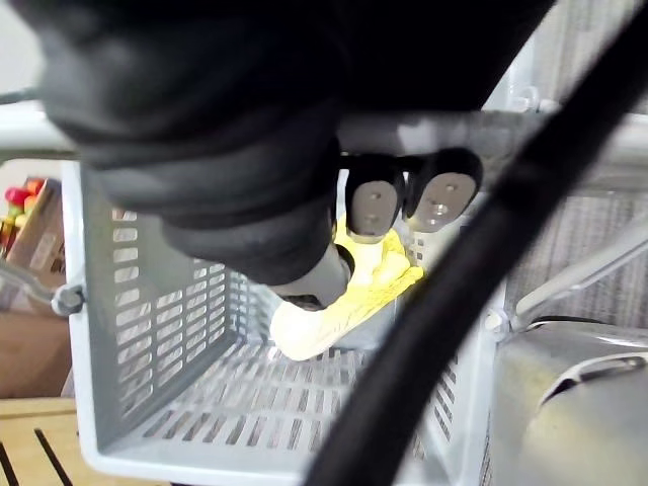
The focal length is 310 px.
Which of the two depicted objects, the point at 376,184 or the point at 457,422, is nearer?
the point at 376,184

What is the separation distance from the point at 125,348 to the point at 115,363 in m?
0.012

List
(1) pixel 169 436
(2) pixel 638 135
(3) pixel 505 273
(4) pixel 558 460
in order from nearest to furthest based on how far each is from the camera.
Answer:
(3) pixel 505 273
(2) pixel 638 135
(4) pixel 558 460
(1) pixel 169 436

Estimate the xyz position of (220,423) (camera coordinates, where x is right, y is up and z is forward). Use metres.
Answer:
(-0.083, -0.147, 0.266)

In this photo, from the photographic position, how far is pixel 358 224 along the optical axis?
0.103 meters

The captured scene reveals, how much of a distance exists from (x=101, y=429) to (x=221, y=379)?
11.6 cm

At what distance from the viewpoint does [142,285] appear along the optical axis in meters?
0.255

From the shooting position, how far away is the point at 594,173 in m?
0.085

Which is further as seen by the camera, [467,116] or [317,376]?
[317,376]

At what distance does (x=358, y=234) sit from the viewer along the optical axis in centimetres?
10.8

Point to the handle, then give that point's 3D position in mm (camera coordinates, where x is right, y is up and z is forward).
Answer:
(506,131), at (48, 31, 77)

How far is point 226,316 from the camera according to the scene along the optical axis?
38.5 centimetres

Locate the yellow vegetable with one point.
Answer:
[339,304]

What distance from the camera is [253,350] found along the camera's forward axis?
38.6cm

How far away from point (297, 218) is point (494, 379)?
20.0 cm

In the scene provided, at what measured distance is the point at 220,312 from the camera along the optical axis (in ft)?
1.217

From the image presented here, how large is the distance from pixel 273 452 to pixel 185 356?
133mm

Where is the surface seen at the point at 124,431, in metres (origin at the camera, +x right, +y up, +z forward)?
(-0.155, -0.143, 0.246)

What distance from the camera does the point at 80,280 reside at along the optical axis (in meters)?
0.207
